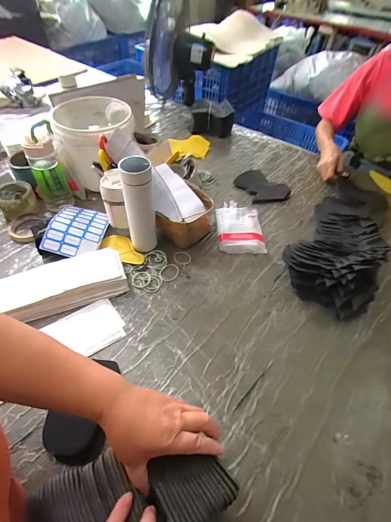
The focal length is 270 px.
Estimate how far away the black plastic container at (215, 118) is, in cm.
107.6
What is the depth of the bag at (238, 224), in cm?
75.9
